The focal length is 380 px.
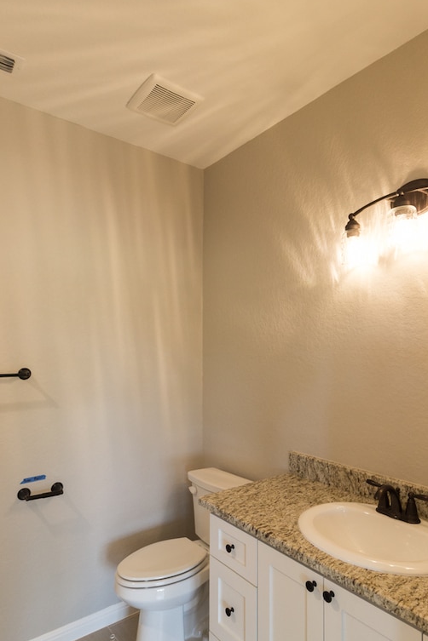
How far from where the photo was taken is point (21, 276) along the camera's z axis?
1.87m

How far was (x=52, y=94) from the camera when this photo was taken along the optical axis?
1.84m

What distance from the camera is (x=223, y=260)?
2322mm

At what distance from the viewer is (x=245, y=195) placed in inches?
85.8

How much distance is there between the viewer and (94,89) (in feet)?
5.88

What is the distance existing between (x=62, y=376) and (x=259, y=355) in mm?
1007

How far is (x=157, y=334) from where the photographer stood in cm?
228

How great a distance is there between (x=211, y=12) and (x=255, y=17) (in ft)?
0.50

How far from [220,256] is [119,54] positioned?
109 centimetres

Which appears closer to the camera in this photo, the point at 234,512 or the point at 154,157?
the point at 234,512

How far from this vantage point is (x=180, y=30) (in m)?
1.46

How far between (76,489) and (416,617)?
5.43ft

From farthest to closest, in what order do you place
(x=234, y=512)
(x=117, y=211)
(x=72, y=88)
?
1. (x=117, y=211)
2. (x=72, y=88)
3. (x=234, y=512)

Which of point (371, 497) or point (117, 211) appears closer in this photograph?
point (371, 497)

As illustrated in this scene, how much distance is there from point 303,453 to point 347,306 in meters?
0.71

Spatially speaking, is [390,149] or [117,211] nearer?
[390,149]

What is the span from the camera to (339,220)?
165 cm

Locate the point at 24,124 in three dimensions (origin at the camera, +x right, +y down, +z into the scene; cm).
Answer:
(-89, -92, 192)

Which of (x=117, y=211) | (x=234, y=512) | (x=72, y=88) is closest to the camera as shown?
(x=234, y=512)

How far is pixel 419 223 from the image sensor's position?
53.6 inches

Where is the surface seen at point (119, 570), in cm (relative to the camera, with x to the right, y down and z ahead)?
(-43, 114, 170)

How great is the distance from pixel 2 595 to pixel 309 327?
6.12 ft

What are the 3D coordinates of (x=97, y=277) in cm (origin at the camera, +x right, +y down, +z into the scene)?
(-61, -22, 208)
